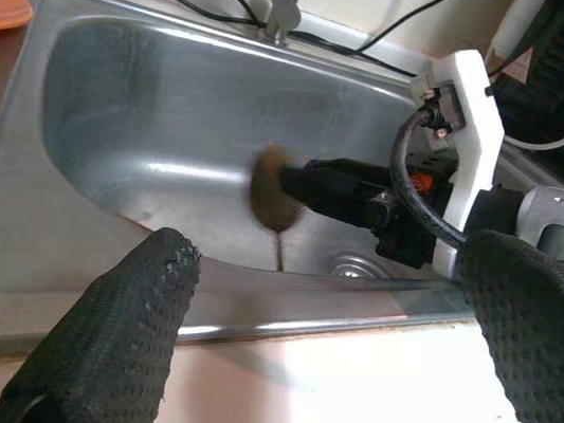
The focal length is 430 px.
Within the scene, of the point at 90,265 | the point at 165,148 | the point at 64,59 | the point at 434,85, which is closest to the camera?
the point at 90,265

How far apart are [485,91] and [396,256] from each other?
95mm

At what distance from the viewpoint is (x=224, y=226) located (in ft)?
1.635

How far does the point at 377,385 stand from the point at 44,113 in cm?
22.1

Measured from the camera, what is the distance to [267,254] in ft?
1.638

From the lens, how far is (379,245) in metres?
0.239

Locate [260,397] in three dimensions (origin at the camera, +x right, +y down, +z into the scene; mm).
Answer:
(-7, 60, 136)

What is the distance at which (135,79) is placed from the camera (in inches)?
17.10

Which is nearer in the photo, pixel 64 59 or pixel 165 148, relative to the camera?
pixel 64 59

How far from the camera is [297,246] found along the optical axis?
53.5cm

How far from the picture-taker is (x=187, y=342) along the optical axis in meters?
0.141

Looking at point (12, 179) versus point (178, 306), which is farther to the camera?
point (12, 179)

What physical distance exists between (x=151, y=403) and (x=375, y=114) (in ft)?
1.782

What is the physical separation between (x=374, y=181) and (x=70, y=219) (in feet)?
0.518

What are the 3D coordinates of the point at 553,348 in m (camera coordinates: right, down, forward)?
(0.044, 0.022, 0.067)

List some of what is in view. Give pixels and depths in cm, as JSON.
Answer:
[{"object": "blurred brown utensil", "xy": [273, 190], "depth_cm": 30.6}]

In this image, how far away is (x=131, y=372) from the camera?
6.7 centimetres

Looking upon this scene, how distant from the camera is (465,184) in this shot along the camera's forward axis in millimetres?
205
